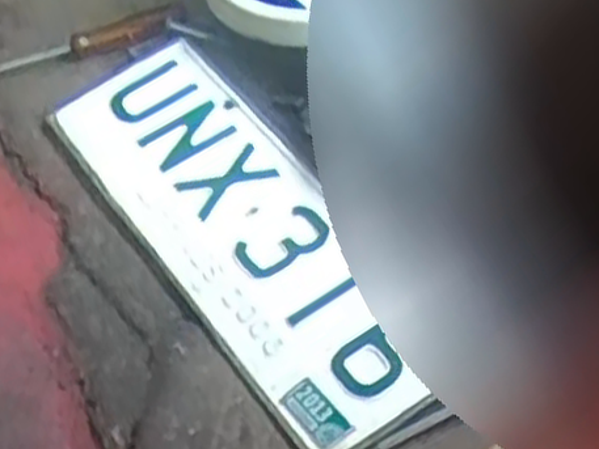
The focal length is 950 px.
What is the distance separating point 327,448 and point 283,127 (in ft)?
0.876

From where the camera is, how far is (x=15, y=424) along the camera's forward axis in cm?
61.3

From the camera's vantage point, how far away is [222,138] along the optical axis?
0.744 metres

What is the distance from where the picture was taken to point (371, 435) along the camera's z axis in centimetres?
59.0

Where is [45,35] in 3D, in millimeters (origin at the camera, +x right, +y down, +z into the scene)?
(-230, -171, 847)

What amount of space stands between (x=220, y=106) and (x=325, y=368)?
248 millimetres

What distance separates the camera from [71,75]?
31.95 inches

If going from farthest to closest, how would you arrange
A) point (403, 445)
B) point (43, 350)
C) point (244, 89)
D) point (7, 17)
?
point (7, 17), point (244, 89), point (43, 350), point (403, 445)

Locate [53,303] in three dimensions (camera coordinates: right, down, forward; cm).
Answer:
(-17.5, 5.6, 66.3)

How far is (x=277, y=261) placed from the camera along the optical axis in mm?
678

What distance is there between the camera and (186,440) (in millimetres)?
591

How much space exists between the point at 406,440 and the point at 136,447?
0.169 m

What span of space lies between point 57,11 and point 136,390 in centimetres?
40.0

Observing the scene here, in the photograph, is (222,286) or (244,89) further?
(244,89)

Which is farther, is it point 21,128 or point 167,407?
point 21,128

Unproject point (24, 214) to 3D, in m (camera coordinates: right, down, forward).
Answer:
(-0.215, -0.008, 0.728)

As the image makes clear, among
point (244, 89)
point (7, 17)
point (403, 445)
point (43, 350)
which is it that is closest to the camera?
point (403, 445)

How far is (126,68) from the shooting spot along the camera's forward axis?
2.635 ft

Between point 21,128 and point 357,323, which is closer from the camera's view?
point 357,323

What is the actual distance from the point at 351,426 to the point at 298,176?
0.208m

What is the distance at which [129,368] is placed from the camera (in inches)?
24.90

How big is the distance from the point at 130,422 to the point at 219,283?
0.116 m

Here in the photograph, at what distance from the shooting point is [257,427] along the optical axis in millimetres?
600
